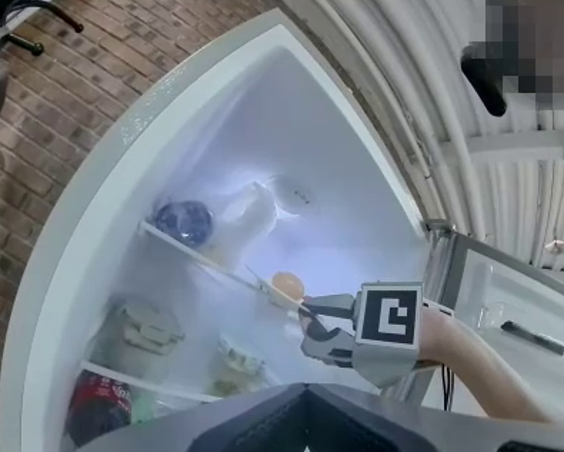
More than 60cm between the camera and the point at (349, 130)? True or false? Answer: false
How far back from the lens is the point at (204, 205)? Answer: 33.5cm
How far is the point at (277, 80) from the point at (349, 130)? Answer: 10.8cm
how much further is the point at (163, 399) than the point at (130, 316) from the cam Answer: 8.6cm
